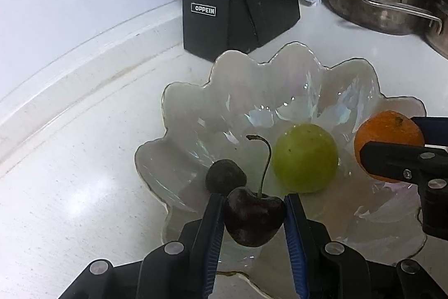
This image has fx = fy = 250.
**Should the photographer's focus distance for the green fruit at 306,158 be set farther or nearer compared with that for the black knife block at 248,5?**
nearer

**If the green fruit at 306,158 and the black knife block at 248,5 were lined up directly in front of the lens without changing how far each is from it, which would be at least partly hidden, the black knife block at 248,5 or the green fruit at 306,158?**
the black knife block

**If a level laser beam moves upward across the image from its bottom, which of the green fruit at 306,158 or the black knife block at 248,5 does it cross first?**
the green fruit

